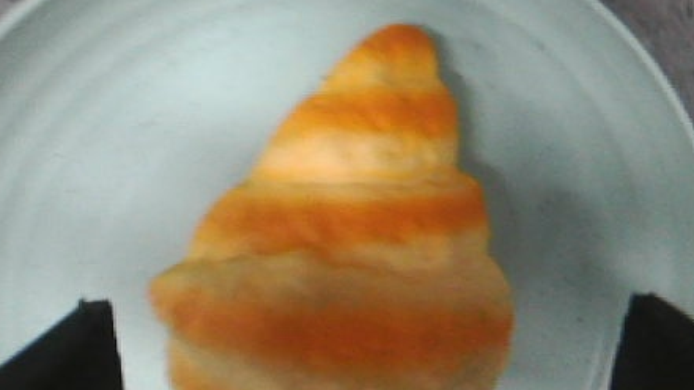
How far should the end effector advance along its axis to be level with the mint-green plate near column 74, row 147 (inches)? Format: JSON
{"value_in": 2.9}
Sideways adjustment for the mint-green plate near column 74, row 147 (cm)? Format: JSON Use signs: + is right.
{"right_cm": -7.5}
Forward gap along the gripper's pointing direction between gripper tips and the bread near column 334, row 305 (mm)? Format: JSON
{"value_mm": 45}
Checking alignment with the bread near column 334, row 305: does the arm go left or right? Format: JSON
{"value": "left"}
